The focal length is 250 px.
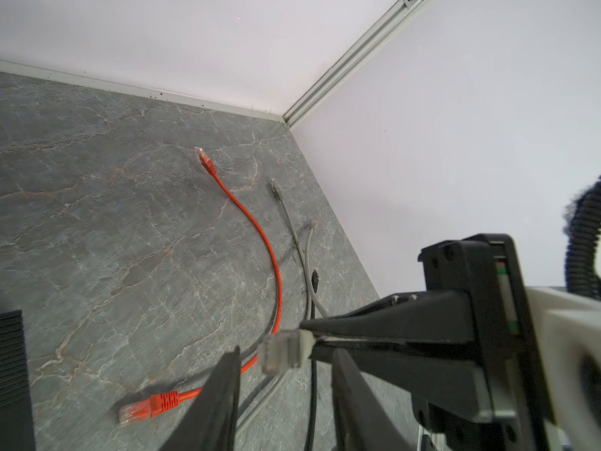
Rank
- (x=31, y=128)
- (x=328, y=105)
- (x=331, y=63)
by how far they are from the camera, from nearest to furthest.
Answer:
(x=31, y=128)
(x=331, y=63)
(x=328, y=105)

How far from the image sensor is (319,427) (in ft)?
1.12

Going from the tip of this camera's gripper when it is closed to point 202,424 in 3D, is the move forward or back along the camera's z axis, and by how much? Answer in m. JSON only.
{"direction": "back", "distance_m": 0.038}

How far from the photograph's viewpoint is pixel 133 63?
1.053 feet

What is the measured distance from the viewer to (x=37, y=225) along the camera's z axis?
19.5 cm

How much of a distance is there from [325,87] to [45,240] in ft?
2.12

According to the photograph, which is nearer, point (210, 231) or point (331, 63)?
point (210, 231)

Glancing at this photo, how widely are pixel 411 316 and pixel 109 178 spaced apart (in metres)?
0.30

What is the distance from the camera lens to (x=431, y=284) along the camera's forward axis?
0.523ft

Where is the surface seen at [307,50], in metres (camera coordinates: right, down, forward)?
(0.012, -0.343, 0.530)

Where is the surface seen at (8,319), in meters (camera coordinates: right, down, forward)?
(-0.186, 0.056, 0.147)

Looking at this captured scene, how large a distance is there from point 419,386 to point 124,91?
0.42 metres

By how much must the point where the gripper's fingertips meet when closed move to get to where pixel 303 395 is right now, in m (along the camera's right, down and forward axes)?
(0.011, 0.162, 0.247)

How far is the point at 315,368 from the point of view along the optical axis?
37.5 centimetres

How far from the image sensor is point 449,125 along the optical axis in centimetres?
59.5

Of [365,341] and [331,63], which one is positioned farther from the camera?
[331,63]

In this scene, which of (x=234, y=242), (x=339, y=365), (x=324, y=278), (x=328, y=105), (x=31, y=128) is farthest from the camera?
(x=328, y=105)

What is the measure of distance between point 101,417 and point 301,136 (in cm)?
69.2

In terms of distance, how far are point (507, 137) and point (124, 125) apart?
2.291 ft

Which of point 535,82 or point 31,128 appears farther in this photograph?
point 535,82

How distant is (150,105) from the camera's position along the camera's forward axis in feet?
1.11

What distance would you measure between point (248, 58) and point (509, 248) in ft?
1.55

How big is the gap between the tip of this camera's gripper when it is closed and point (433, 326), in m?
0.07

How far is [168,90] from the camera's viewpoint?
0.40 m

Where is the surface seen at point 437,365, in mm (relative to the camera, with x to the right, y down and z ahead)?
(59, 57, 116)

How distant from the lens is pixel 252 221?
402 mm

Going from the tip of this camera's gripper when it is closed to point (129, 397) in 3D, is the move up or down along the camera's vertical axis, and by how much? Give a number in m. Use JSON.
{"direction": "down", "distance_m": 0.081}
